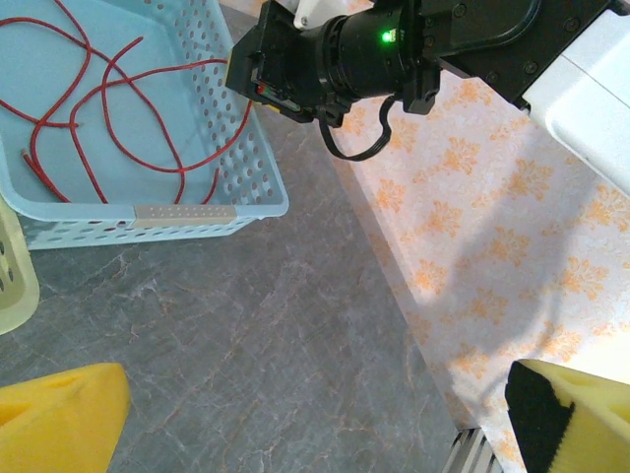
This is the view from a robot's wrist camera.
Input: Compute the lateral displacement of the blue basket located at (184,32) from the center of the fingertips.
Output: 14.0 centimeters to the left.
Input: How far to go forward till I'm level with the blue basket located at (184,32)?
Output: 38.9 centimeters.
